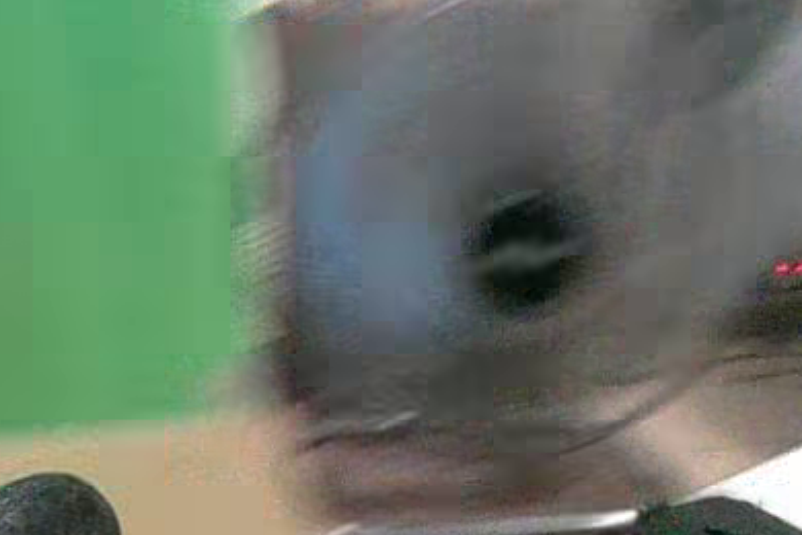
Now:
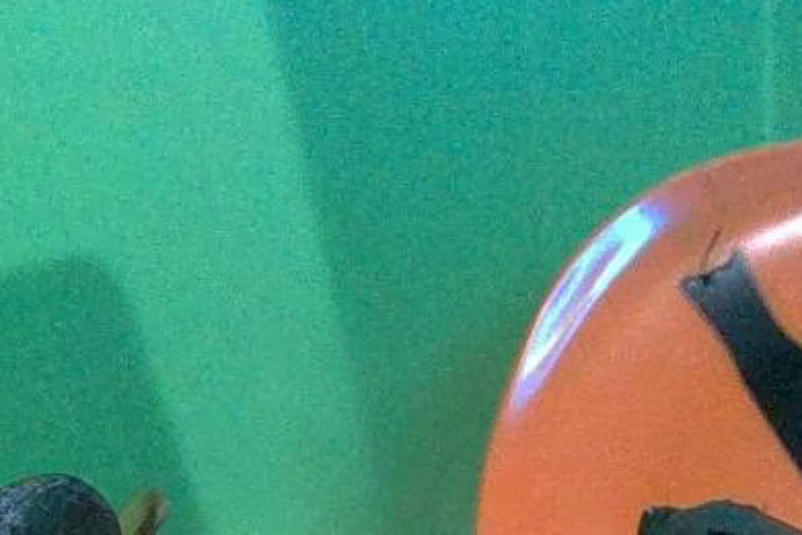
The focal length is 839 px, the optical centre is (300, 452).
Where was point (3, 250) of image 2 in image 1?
out of view
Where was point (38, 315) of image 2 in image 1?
out of view
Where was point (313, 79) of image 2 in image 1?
out of view
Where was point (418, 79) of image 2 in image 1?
out of view
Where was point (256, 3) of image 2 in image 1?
out of view
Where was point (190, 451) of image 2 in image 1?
out of view
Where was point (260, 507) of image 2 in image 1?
out of view
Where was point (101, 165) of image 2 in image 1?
out of view
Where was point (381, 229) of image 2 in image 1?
out of view
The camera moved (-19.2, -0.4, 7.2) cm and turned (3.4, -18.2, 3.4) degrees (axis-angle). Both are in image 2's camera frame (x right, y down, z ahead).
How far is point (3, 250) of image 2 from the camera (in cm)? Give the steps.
In image 1: out of view, so can't triangulate
Depth by eye ~ 33.6 cm
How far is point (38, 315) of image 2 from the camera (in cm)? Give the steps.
In image 1: out of view, so can't triangulate
Depth by eye ~ 34.7 cm
